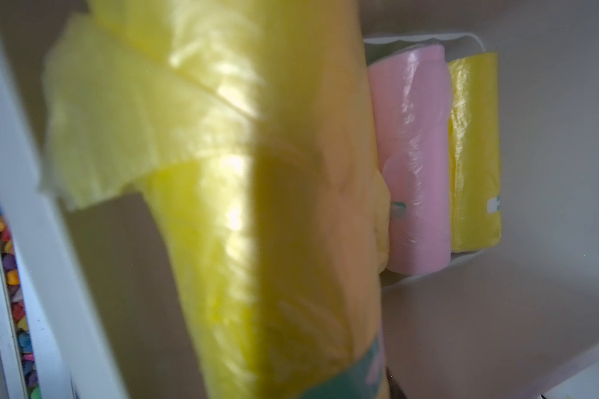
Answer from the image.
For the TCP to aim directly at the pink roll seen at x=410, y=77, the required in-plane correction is 2.3 inches to the right and 3.6 inches up.
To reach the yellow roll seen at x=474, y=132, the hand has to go right.
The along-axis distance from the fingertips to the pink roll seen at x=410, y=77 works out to 3.9 inches.
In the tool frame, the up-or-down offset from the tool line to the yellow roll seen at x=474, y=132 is 2.4 inches up.
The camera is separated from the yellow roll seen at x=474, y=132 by 6.6 inches.
